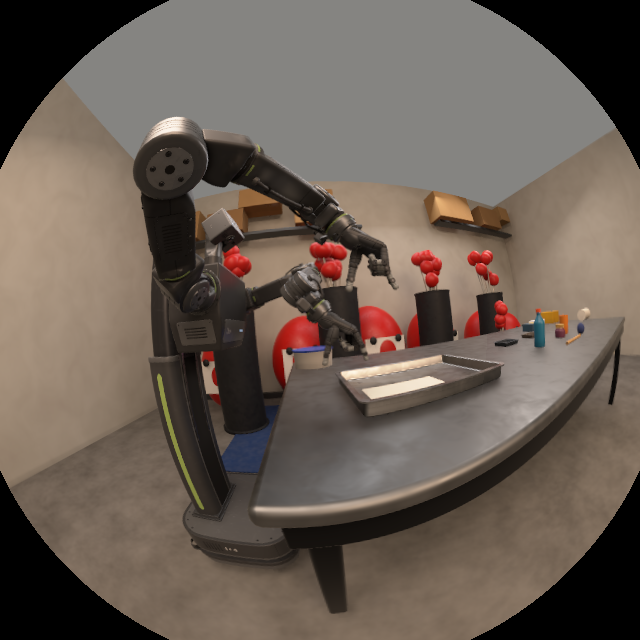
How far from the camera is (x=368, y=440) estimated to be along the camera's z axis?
11.79 inches

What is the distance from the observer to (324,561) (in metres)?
0.198

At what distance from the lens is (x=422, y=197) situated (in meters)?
3.193

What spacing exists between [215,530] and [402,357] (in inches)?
44.03

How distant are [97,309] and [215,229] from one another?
2.122m

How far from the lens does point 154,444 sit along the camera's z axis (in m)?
1.270

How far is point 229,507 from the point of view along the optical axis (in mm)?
554

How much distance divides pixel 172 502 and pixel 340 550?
3.891ft

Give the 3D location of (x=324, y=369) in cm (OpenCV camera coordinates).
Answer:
(2.0, 22.2, 94.0)

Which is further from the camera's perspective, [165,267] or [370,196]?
[370,196]

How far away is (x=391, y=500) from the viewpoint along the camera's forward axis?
16.5 centimetres

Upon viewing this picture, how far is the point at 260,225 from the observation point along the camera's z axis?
2951 millimetres

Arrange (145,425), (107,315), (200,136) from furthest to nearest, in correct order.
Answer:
(145,425) > (107,315) > (200,136)

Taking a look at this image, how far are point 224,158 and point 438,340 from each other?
2.443 meters

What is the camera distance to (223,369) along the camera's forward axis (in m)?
1.710

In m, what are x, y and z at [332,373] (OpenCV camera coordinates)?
(0.050, 0.216, 0.841)

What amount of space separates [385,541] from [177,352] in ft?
3.581

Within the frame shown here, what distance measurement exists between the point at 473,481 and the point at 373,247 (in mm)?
433

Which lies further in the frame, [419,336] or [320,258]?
[419,336]

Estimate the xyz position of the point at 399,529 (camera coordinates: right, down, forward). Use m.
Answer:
(0.112, 0.296, 0.181)

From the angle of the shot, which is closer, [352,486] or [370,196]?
[352,486]

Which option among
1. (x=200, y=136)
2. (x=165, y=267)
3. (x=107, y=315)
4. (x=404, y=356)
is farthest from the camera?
(x=107, y=315)

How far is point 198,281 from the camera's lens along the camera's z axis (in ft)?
1.293
